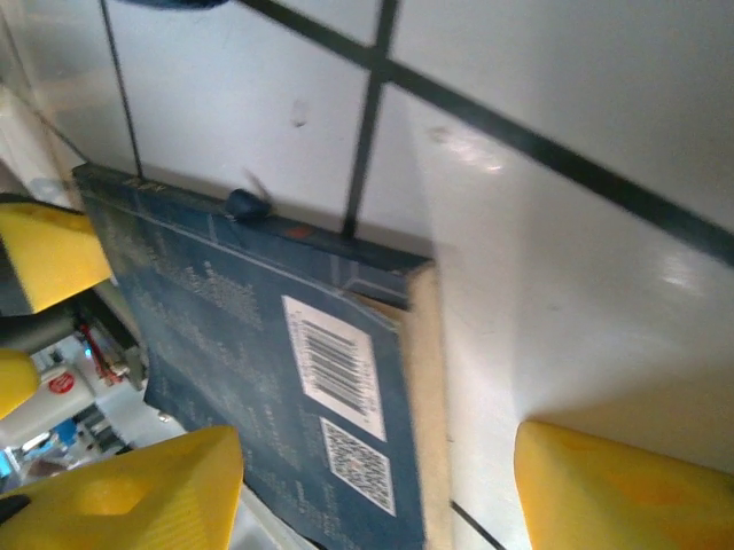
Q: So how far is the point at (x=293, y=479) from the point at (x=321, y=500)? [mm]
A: About 16 millimetres, straight-line.
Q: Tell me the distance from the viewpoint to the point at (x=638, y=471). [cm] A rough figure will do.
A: Its depth is about 7 centimetres.
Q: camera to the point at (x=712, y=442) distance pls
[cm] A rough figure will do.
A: The point at (x=712, y=442) sits about 7 centimetres away.
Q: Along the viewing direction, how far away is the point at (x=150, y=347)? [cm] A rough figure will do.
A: Its depth is about 23 centimetres.
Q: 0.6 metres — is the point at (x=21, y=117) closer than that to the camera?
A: Yes
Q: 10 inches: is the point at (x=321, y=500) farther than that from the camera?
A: No
